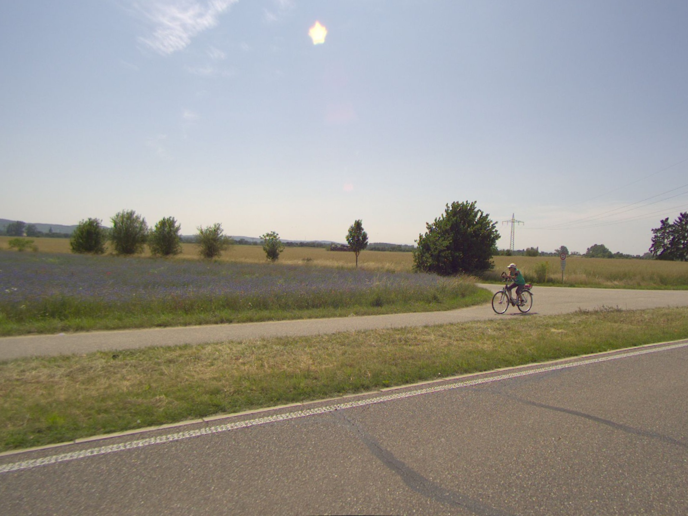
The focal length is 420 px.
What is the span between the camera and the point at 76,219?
2285 inches

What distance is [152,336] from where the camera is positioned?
8.16m

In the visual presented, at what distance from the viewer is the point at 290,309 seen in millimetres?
11831

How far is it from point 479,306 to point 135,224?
5171 cm

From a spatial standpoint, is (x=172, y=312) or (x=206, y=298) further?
(x=206, y=298)

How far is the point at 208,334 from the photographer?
8.46 metres

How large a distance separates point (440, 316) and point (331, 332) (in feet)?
13.6

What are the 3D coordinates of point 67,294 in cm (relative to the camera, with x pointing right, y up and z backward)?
(-652, -83, -1021)

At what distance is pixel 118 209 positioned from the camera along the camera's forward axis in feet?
180

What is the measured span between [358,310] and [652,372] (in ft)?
25.7

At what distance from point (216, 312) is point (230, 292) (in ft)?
4.08

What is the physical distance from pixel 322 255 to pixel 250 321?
4255 centimetres

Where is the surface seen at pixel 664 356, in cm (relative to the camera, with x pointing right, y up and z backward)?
(525, -155, -678)

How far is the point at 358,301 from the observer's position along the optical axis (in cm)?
1379

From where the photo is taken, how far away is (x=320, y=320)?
10625mm

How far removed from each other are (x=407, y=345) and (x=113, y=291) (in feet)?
26.4

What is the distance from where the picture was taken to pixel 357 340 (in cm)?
770

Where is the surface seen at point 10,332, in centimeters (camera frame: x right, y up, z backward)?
(-658, -141, -857)

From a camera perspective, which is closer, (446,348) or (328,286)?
(446,348)

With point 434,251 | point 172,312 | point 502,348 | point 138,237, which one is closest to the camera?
point 502,348

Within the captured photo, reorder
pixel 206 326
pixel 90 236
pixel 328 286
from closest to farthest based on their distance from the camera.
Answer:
pixel 206 326 < pixel 328 286 < pixel 90 236

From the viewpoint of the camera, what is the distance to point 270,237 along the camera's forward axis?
155 feet

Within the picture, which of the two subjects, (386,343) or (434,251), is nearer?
(386,343)
